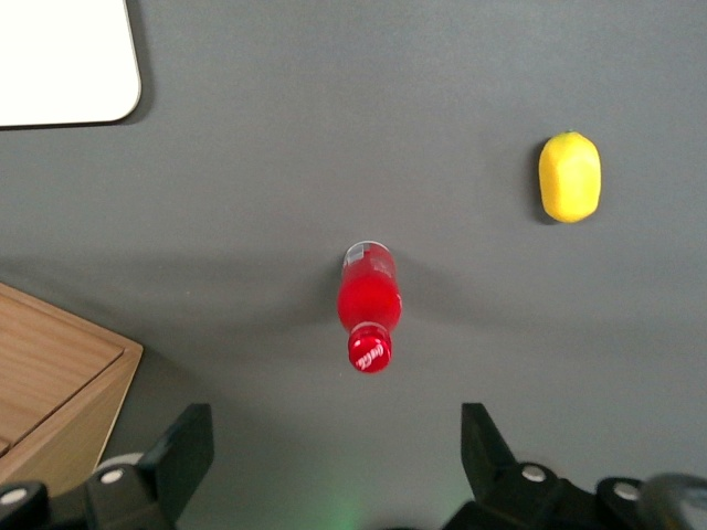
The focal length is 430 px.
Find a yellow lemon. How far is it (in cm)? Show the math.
Position in the image: (568, 168)
Opposite edges: (570, 131), (570, 222)
Apparent size = 222 − 131 = 91 px
Real size ≈ 8.1 cm
Distance from the camera = focal length × real size / apparent size = 430 × 8.1 / 91 = 38.3 cm
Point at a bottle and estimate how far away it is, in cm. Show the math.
Position in the image: (369, 304)
Opposite edges: (338, 312), (400, 301)
Apparent size = √((400 − 338)² + (312 − 301)²) = 63 px
Real size ≈ 4.8 cm
Distance from the camera = focal length × real size / apparent size = 430 × 4.8 / 63 = 32.8 cm
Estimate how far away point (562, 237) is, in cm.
43.2
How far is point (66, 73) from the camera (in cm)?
38.6
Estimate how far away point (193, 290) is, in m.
0.454
